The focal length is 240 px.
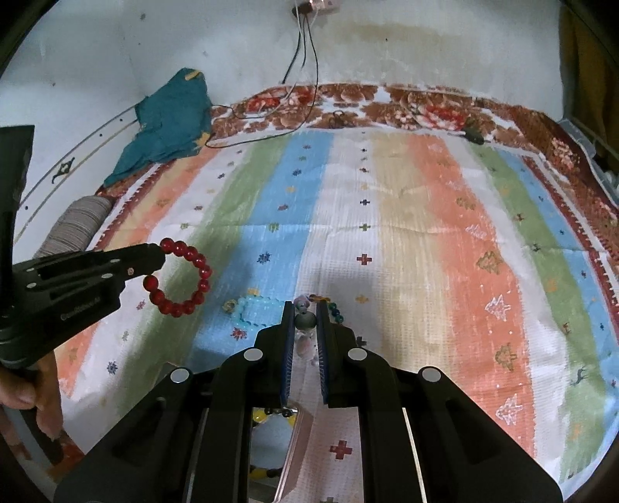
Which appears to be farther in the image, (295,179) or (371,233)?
(295,179)

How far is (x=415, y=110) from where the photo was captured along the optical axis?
0.63 metres

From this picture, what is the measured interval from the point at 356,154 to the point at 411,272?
338mm

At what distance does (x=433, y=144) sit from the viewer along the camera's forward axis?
0.51 metres

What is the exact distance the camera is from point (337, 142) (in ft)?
1.84

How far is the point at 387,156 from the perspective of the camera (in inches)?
19.28

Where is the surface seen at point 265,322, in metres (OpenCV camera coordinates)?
(-0.052, 0.083, 0.276)

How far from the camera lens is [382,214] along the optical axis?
1.184 ft

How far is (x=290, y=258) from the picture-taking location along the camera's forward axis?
33.1cm

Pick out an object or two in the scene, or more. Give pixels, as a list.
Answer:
- pale blue bracelet (255,310)
- red bead bracelet (180,277)

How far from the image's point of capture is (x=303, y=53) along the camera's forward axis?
68.6 cm

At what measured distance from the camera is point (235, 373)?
6.8 centimetres

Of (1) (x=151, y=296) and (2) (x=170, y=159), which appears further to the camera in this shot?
(2) (x=170, y=159)

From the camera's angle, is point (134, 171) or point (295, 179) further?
point (134, 171)

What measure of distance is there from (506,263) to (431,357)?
198 millimetres

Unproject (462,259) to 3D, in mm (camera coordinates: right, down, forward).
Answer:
(217, 8, 285)

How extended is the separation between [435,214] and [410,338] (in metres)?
0.22

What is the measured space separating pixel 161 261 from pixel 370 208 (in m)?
0.31
